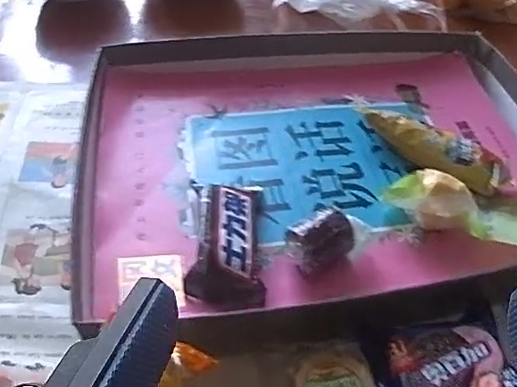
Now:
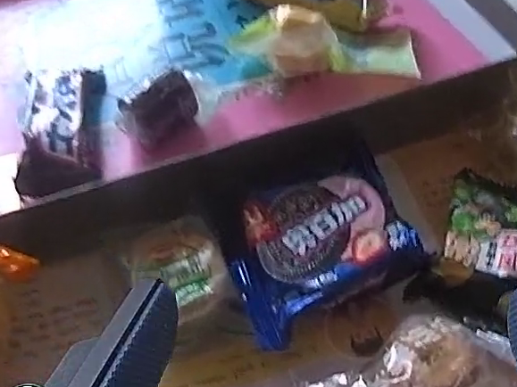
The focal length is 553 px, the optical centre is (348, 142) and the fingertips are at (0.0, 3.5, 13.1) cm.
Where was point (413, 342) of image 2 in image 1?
out of view
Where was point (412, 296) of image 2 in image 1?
out of view
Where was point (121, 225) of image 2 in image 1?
[286, 340]
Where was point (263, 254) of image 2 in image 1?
[406, 381]
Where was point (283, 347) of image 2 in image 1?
out of view
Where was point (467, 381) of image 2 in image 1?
out of view
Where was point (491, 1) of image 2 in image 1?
out of view
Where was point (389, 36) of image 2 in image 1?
[508, 201]
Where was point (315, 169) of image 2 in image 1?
[446, 315]
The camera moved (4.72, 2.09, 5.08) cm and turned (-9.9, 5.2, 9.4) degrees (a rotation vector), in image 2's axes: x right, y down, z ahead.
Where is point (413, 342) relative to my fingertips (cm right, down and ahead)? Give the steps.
In image 1: out of view, so can't triangulate
Depth ~ 16.1 cm
Right of the camera ~ 2.0 cm
Down from the camera ~ 6.1 cm
From the fingertips = (right, down, depth) - fingertips = (2.0, 6.1, 16.1) - (0.0, 3.5, 13.1) = (2.0, 2.6, 3.0) cm
Would closing now pinch that exact spot? no
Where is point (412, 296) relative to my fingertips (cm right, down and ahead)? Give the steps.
In image 1: out of view, so can't triangulate
Depth ~ 18.9 cm
Right of the camera ~ 2.3 cm
Down from the camera ~ 5.4 cm
From the fingertips = (right, down, depth) - fingertips = (2.3, 5.4, 18.9) - (0.0, 3.5, 13.1) = (2.3, 1.9, 5.8) cm
Would closing now pinch that exact spot? no
